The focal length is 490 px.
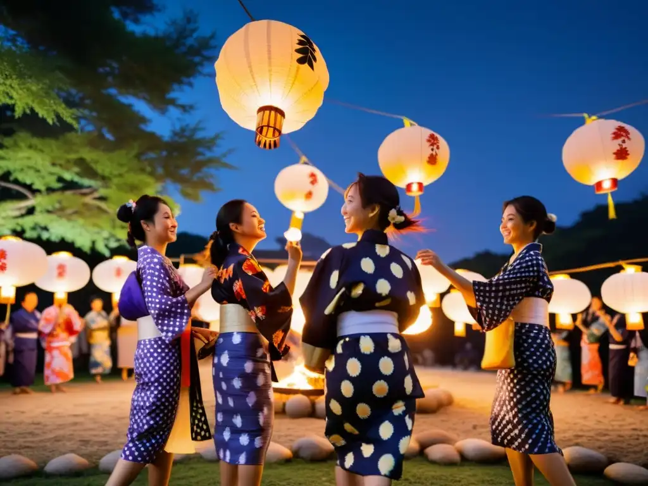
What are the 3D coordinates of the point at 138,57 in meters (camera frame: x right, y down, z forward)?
(-4.12, -4.13, 10.90)

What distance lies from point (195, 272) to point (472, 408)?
521 cm

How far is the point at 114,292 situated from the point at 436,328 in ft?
39.3

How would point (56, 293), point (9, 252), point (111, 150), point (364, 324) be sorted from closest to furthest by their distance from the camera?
point (364, 324) → point (9, 252) → point (56, 293) → point (111, 150)

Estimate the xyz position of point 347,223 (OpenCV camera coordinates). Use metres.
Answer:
(0.13, -0.11, 2.61)

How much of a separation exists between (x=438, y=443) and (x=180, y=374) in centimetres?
292

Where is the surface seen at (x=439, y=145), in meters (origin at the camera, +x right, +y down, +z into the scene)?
(1.36, -1.15, 5.75)

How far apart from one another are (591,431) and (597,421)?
0.96 meters

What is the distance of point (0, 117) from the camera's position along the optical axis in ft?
37.3

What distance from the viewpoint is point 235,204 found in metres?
3.08

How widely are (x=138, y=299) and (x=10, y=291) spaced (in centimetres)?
570

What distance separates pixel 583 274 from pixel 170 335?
15142 millimetres

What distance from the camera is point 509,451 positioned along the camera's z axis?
292 cm

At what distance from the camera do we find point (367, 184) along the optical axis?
2.56 metres

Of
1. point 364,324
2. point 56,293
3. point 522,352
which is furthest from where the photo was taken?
point 56,293

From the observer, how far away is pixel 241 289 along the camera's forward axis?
9.10ft

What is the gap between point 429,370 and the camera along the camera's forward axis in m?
16.5

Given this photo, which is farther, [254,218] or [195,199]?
[195,199]

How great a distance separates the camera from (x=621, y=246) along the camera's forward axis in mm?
17094

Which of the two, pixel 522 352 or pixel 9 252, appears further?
pixel 9 252

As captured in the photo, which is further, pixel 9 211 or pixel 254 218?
pixel 9 211

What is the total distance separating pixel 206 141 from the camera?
479 inches

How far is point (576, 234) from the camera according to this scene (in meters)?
18.0
